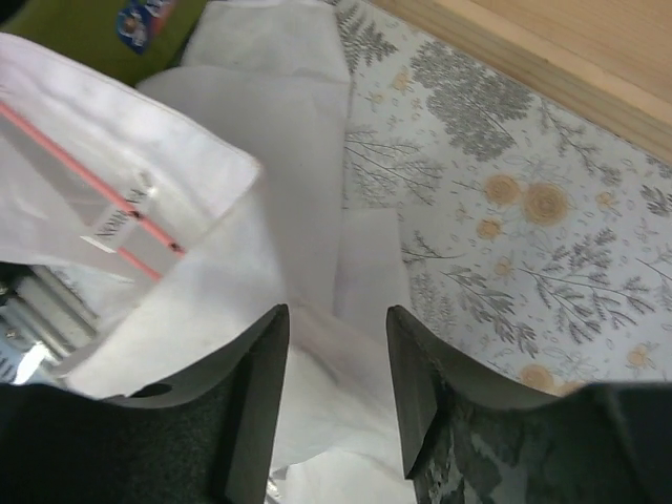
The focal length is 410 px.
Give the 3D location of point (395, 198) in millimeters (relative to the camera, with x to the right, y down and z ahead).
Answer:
(53, -55, 393)

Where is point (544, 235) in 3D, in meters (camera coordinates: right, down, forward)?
(0.187, -0.019, 0.374)

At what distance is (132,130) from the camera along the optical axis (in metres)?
0.187

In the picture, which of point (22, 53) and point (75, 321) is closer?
point (22, 53)

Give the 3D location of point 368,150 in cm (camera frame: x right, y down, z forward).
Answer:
(2.7, -10.3, 39.9)

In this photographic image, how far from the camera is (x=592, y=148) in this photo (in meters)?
0.371

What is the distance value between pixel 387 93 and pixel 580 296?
0.260 metres

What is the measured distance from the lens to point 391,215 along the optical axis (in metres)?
0.392

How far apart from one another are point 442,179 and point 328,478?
27.4 cm

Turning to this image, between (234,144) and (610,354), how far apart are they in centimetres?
39.3

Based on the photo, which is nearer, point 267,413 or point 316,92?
point 267,413

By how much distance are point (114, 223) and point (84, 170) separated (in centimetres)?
3.1

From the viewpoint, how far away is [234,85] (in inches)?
15.08

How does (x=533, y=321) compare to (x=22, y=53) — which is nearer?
(x=22, y=53)

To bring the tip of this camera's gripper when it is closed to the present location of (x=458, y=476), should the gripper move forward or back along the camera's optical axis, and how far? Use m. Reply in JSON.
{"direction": "back", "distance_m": 0.082}

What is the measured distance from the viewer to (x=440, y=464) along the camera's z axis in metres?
0.075

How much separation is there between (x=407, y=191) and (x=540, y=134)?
132 mm

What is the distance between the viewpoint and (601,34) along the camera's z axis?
0.368 metres

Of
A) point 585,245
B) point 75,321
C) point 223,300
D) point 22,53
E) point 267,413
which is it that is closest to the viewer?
point 267,413

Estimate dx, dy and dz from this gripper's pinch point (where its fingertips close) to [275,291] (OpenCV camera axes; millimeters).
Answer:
(-24, -5, 12)

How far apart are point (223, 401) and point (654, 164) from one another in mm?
434

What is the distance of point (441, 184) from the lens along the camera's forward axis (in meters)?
0.388

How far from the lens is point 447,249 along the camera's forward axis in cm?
38.5

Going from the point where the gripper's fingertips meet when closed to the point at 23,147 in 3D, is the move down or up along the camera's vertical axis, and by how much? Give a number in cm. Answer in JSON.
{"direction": "up", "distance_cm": 7.2}

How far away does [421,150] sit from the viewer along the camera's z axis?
39.2cm

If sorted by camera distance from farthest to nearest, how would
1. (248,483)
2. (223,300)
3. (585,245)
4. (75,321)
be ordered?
(75,321), (585,245), (223,300), (248,483)

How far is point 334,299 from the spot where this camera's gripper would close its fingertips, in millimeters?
248
